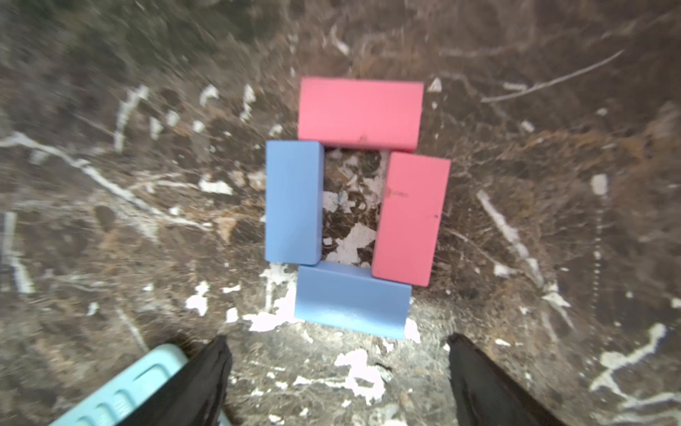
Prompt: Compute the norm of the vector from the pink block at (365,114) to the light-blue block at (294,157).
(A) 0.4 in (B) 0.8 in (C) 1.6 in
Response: C

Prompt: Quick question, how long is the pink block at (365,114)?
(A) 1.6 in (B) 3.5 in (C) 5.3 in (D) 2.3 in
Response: D

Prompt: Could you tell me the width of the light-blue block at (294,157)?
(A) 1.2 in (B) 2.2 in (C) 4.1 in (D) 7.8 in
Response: A

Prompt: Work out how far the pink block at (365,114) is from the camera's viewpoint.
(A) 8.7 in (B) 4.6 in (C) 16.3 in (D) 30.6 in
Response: B

